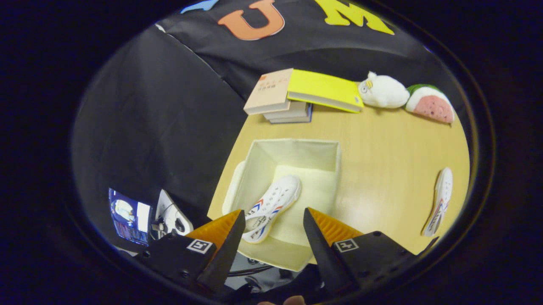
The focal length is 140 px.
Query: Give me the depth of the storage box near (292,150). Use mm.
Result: 307 mm
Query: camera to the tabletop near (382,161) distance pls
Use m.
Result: 0.294 m
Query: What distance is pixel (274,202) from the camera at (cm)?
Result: 30.4 cm
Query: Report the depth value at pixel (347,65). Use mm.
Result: 424 mm
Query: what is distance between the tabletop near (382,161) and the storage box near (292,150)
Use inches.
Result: 10.2 in
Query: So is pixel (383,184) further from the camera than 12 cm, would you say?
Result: Yes
